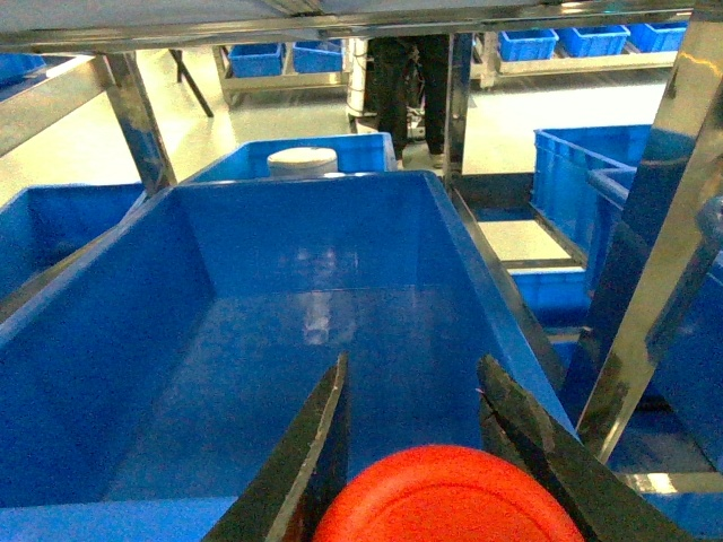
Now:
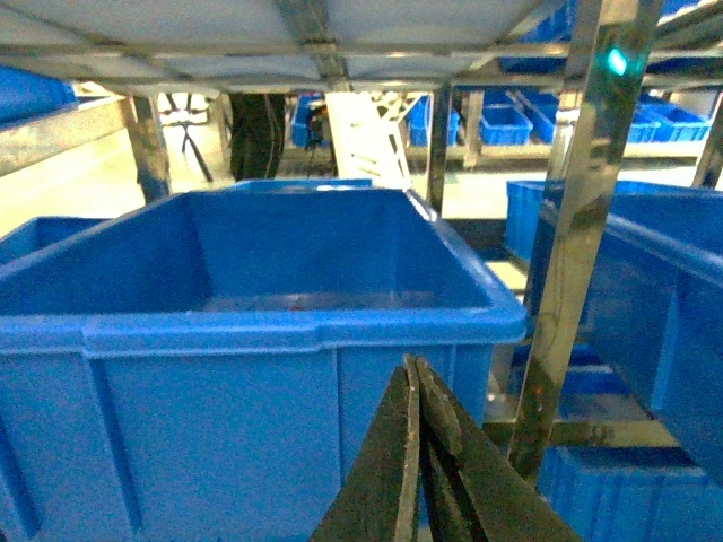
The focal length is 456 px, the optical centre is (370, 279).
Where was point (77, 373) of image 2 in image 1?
out of view
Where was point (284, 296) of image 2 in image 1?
[294, 296]
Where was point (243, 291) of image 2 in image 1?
[250, 290]
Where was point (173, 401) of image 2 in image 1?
out of view
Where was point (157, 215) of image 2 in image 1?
[143, 228]
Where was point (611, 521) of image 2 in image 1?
hidden
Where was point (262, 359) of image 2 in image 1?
out of view
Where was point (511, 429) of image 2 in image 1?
hidden
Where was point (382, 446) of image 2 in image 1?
on the gripper
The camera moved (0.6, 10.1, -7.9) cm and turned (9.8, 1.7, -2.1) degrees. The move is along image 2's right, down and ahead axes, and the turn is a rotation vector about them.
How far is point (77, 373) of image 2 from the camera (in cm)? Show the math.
Same point in image 1: out of view, so can't triangulate
Depth ~ 24.1 cm
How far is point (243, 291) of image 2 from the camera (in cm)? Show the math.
Same point in image 1: (250, 290)
Lens distortion: small
Corrected for the turn = (250, 290) rotated by (-9.8, -1.7, 2.1) degrees = (231, 365)
Shift in y = 365 - 291 = 74 px
Pixels from centre = 365 - 279 = 86 px
Depth = (focal length * move down - pixels from centre * move ahead) / shift = (456 * 10.1 - 86 * (-7.9)) / 74 = (4605.6 - (-679.4)) / 74 = 5285 / 74 = 71.4 cm
